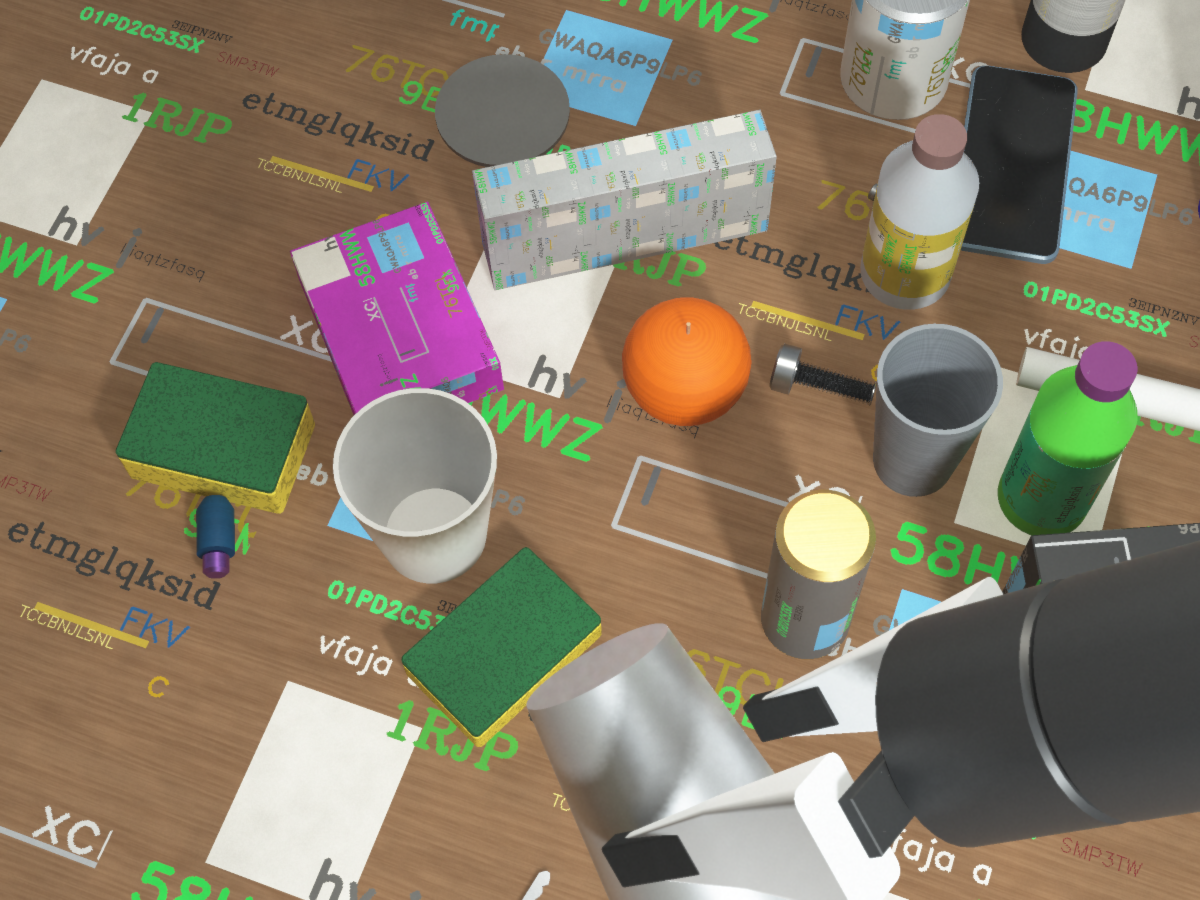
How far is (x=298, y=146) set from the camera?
1223 millimetres

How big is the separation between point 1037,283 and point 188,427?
0.548m

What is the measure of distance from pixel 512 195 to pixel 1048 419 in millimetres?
350

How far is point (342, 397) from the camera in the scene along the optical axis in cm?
114.0

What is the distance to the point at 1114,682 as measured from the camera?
1.623 feet

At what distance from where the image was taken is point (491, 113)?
1.227m

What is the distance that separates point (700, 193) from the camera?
3.694 feet

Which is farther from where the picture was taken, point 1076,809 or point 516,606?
point 516,606

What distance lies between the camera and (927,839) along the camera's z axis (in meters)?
1.012

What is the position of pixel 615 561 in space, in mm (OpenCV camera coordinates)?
(9, 68, 1088)

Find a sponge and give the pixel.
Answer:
[216, 437]

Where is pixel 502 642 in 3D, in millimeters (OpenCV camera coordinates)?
(-56, 111, 1038)

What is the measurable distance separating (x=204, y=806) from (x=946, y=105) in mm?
670

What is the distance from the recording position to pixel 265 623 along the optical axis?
1.075 m

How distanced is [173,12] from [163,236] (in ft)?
0.615

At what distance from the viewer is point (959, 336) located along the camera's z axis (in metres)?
1.031

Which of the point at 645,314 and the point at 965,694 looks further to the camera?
the point at 645,314
